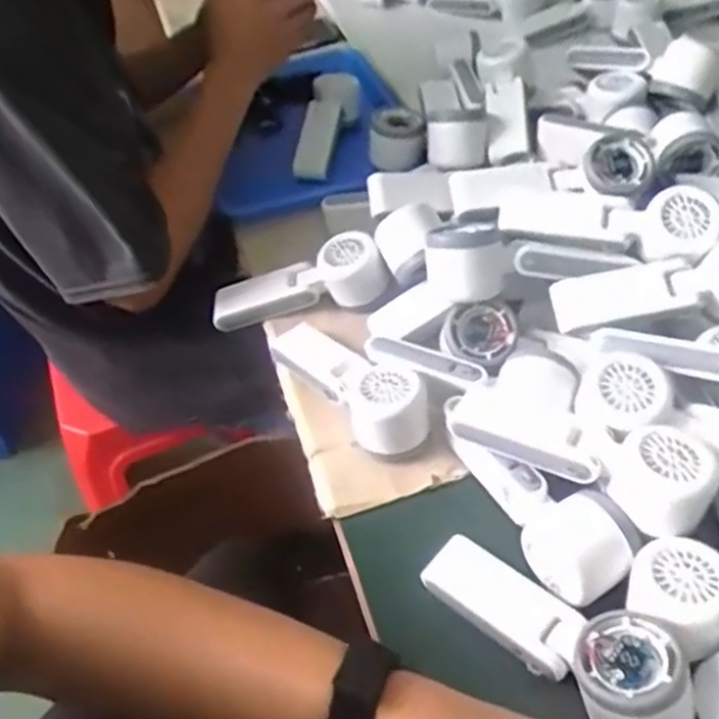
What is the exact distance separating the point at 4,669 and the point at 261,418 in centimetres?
60.7

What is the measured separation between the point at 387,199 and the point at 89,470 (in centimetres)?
66.9

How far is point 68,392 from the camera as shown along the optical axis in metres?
0.974

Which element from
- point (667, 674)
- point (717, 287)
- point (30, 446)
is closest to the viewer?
point (667, 674)

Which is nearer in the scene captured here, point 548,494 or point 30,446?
point 548,494

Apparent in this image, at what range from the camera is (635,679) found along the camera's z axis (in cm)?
37.6

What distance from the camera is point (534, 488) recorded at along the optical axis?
0.474 meters

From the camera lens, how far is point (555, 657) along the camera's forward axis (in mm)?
419

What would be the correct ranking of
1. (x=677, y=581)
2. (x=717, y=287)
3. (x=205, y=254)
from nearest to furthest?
1. (x=677, y=581)
2. (x=717, y=287)
3. (x=205, y=254)

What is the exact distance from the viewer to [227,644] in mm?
349

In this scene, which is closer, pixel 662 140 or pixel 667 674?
pixel 667 674

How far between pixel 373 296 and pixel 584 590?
0.333 metres

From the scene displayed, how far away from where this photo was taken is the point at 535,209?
1.960ft

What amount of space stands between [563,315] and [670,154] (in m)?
0.225

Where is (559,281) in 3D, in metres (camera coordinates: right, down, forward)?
(0.153, -0.060, 0.545)

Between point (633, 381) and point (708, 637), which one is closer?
point (708, 637)

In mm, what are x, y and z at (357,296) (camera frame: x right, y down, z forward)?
(-1, -59, 669)

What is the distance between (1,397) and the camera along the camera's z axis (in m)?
1.645

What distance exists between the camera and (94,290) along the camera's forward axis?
69.3 cm

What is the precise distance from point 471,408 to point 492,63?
456 millimetres

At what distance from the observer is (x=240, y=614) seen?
36.3cm

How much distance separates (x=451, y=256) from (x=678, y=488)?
242mm

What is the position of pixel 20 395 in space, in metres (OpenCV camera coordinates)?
(-0.792, 0.085, 1.659)
